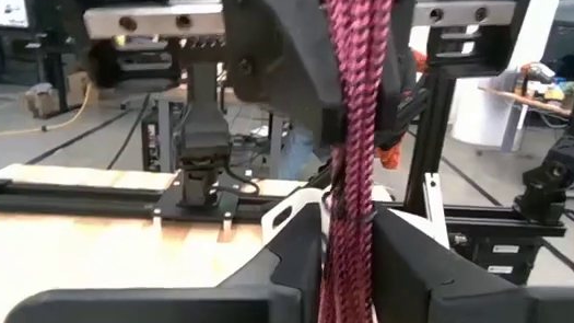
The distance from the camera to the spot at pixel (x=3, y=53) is 440.7 cm.
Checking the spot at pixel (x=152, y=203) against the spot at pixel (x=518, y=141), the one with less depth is the spot at pixel (x=152, y=203).
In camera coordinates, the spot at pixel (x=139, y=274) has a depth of 45.3 cm.
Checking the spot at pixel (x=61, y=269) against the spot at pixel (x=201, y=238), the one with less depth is the spot at pixel (x=61, y=269).
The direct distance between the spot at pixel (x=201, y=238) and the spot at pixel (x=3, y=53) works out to 526.7 cm.
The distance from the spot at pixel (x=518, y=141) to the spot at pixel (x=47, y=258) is 449.8 cm.
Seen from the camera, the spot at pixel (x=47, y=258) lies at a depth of 46.8 cm.
